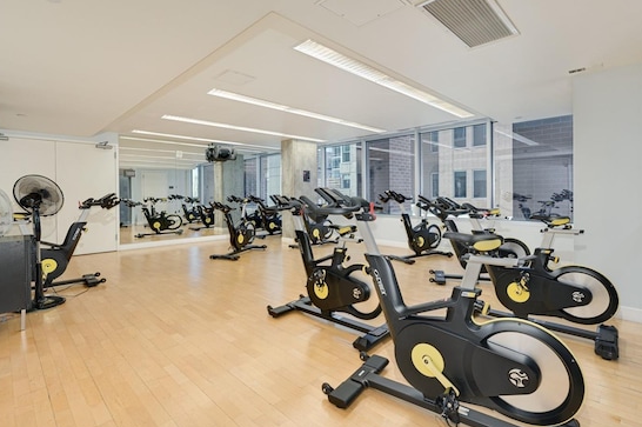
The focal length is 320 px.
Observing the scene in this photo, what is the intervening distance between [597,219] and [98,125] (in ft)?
25.0

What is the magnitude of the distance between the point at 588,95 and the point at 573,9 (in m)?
1.59

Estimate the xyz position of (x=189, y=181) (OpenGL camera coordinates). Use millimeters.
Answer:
(-3648, 899, -9085)

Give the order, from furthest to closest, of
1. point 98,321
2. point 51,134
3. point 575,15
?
1. point 51,134
2. point 98,321
3. point 575,15

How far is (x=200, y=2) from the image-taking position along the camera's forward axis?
2121 mm

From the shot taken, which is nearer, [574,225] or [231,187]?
[574,225]

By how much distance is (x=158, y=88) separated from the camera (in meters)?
3.85

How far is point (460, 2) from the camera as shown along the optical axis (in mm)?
2178

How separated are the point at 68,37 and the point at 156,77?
3.00ft

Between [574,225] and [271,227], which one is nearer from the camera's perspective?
[574,225]

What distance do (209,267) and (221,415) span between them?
4.21m

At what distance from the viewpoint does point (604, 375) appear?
7.49 ft

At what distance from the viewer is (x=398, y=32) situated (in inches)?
101

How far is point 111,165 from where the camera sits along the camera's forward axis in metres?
7.52

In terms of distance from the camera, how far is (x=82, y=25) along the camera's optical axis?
95.0 inches

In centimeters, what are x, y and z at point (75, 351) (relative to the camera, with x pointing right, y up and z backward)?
(-206, -116, -282)

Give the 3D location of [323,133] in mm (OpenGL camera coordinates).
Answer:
(81, 1934, -7712)

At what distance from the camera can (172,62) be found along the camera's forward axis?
10.2ft

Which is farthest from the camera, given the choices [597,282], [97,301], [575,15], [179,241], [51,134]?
[179,241]

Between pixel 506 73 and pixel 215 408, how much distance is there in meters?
4.21

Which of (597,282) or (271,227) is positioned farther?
(271,227)

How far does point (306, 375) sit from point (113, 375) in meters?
1.40

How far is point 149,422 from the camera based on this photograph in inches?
75.4
